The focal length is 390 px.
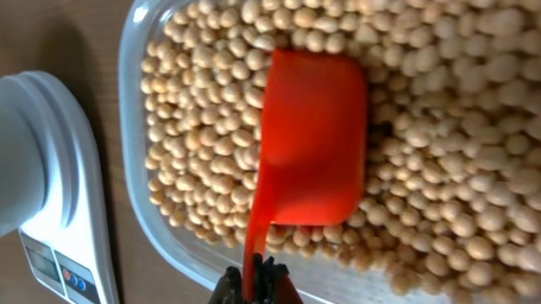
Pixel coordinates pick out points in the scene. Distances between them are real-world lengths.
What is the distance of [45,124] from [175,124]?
0.565ft

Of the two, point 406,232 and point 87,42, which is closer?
point 406,232

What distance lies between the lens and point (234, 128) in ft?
0.47

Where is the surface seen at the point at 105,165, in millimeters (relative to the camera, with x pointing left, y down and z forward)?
(134, 11, 302)

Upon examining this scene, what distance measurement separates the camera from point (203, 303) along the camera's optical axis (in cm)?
26.2

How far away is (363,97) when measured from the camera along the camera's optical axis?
0.12 meters

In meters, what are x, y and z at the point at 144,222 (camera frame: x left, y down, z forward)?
(0.053, 0.030, 0.159)

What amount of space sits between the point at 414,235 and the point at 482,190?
25mm

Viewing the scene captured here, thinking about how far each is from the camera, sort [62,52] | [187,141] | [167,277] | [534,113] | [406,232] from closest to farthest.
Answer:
[534,113] → [406,232] → [187,141] → [167,277] → [62,52]

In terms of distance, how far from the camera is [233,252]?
0.490 ft

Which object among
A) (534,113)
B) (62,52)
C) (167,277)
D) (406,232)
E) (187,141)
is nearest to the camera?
(534,113)

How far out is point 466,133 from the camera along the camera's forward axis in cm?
11.7

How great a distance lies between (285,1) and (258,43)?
0.053 ft

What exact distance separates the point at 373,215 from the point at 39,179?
253 mm

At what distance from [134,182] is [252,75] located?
6.9 cm

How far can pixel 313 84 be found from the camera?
4.67 inches

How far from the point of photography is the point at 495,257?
11.3 centimetres

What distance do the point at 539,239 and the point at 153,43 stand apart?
140 millimetres

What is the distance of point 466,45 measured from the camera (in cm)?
10.9

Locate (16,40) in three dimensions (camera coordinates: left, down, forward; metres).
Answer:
(0.245, -0.107, 0.356)

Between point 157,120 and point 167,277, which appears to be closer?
point 157,120

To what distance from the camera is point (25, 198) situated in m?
0.27

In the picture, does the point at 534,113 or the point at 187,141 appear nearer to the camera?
the point at 534,113
